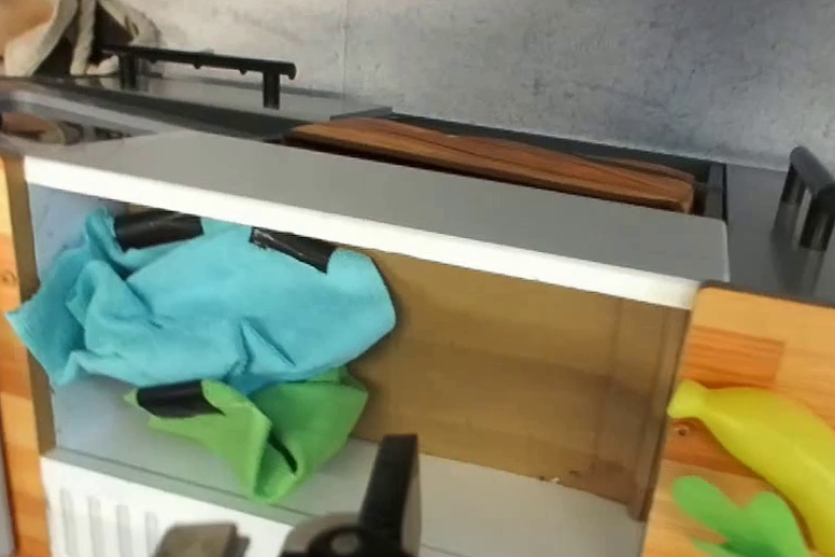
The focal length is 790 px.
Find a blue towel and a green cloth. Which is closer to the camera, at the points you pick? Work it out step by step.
Blue towel: at (208, 308), depth ~ 43.3 cm
Green cloth: at (280, 429), depth ~ 39.1 cm
Comparison: 39.1 < 43.3
Closer to the camera: green cloth
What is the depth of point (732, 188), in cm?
61.3
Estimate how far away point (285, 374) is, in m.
0.414
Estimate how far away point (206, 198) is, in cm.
36.8
